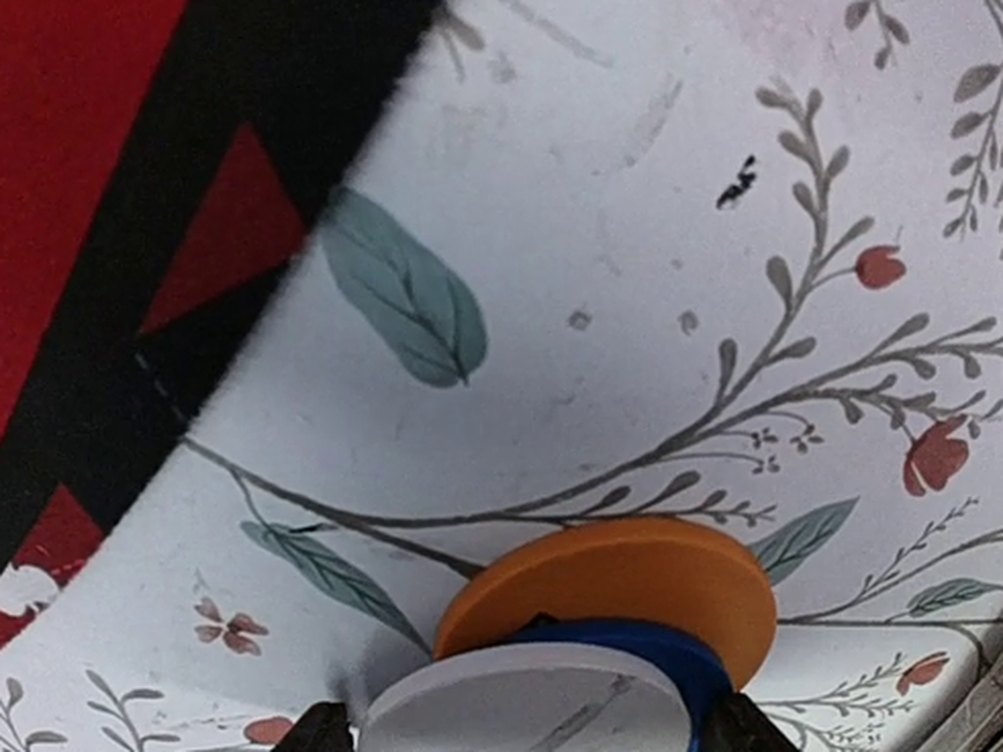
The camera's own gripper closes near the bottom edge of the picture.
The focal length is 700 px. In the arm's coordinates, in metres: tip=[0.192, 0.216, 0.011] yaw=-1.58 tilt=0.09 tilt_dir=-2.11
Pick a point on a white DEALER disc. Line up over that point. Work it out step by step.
White DEALER disc: at (526, 738)
Going straight down, the gripper lands at: (528, 734)
Gap right in the image ≈ 0.000 m
Gap up in the image ≈ 0.008 m
Image right, in the arm's axes = (cos(yaw), sin(yaw)) = (cos(-1.58), sin(-1.58)) = (-0.009, -1.000)
Image up, in the arm's axes = (-sin(yaw), cos(yaw)) = (1.000, -0.009)
Move = gap right · image right + gap up · image up = 0.000 · (-0.009, -1.000) + 0.008 · (1.000, -0.009) = (0.008, 0.000) m
Target = tip + move = (0.192, 0.216) + (0.008, 0.000) = (0.200, 0.216) m
Distance to move = √(0.008² + 0.000²) = 0.008 m
Lined up before the move (within 0.02 m)? 0.008 < 0.02, so yes
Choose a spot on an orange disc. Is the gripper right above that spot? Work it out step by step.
Orange disc: at (607, 577)
Going straight down, the gripper lands at: (528, 734)
Gap right in the image ≈ 0.011 m
Gap up in the image ≈ 0.030 m
Image right, in the arm's axes = (cos(yaw), sin(yaw)) = (cos(-1.58), sin(-1.58)) = (-0.009, -1.000)
Image up, in the arm's axes = (-sin(yaw), cos(yaw)) = (1.000, -0.009)
Move = gap right · image right + gap up · image up = 0.011 · (-0.009, -1.000) + 0.030 · (1.000, -0.009) = (0.030, -0.011) m
Target = tip + move = (0.192, 0.216) + (0.030, -0.011) = (0.222, 0.205) m
Distance to move = √(0.030² + (-0.011)²) = 0.032 m
Lined up (within 0.02 m)? 0.032 ≥ 0.02, so no
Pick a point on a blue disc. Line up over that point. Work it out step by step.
Blue disc: at (689, 691)
Going straight down, the gripper lands at: (528, 734)
Gap right in the image ≈ 0.023 m
Gap up in the image ≈ 0.009 m
Image right, in the arm's axes = (cos(yaw), sin(yaw)) = (cos(-1.58), sin(-1.58)) = (-0.009, -1.000)
Image up, in the arm's axes = (-sin(yaw), cos(yaw)) = (1.000, -0.009)
Move = gap right · image right + gap up · image up = 0.023 · (-0.009, -1.000) + 0.009 · (1.000, -0.009) = (0.009, -0.023) m
Target = tip + move = (0.192, 0.216) + (0.009, -0.023) = (0.201, 0.193) m
Distance to move = √(0.009² + (-0.023)²) = 0.025 m
Lined up before the move (within 0.02 m)? 0.025 ≥ 0.02, so no
